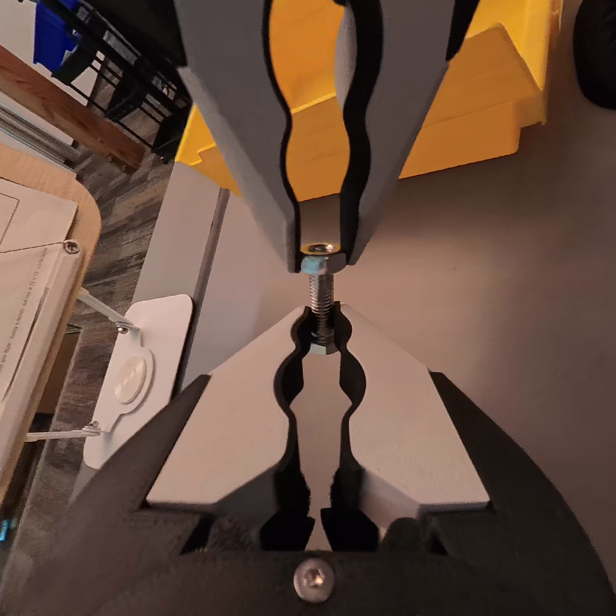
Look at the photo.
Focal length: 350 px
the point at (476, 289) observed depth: 0.233 meters.
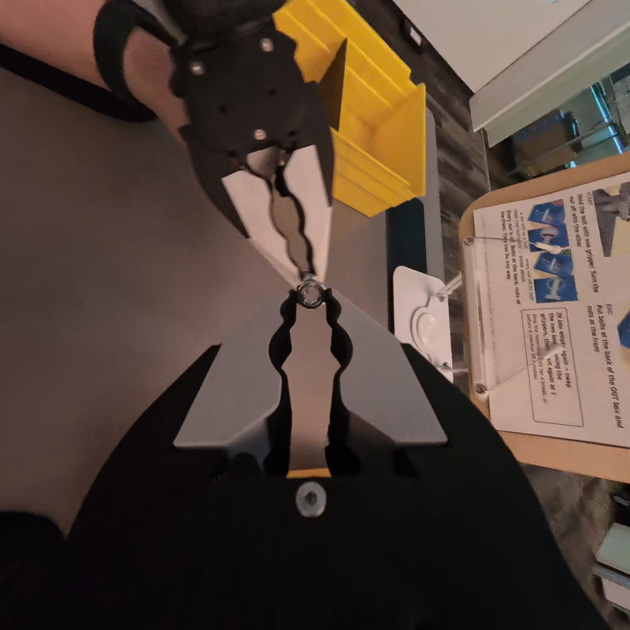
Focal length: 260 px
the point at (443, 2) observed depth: 2.076 meters.
